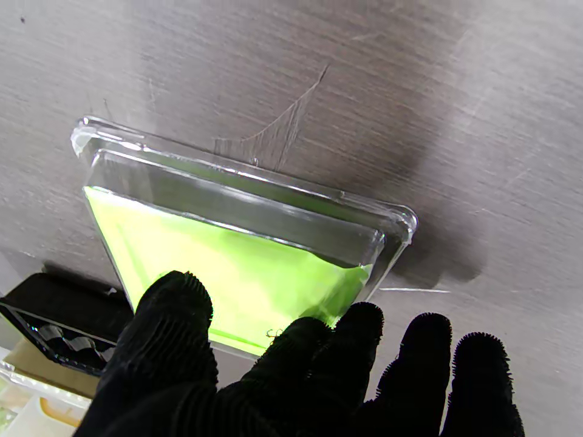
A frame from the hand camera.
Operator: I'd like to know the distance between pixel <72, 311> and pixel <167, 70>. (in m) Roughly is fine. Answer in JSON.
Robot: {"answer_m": 0.22}
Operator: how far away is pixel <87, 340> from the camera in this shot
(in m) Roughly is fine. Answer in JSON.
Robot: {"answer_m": 0.28}
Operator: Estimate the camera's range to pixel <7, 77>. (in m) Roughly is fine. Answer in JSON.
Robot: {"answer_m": 0.13}
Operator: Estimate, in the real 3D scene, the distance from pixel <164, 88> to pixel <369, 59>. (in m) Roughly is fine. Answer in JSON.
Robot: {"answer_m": 0.07}
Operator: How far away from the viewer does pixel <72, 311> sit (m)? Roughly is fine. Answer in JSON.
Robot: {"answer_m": 0.25}
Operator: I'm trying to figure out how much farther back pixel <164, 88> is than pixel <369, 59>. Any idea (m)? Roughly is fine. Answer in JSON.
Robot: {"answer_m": 0.02}
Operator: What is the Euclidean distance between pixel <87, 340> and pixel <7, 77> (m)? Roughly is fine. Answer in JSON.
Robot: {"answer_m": 0.22}
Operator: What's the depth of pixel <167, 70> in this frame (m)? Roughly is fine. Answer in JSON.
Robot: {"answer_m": 0.12}
